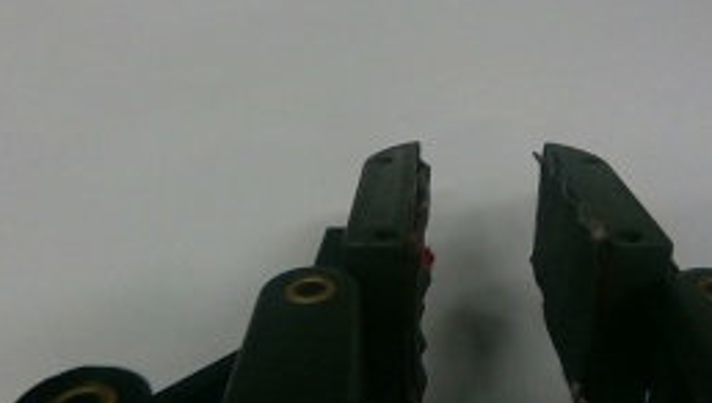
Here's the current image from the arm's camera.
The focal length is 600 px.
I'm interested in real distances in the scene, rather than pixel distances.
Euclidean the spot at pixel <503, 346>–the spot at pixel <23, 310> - 10.3 centimetres
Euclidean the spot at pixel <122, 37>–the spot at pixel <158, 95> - 3.2 centimetres
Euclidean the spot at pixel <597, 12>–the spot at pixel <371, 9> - 6.6 centimetres
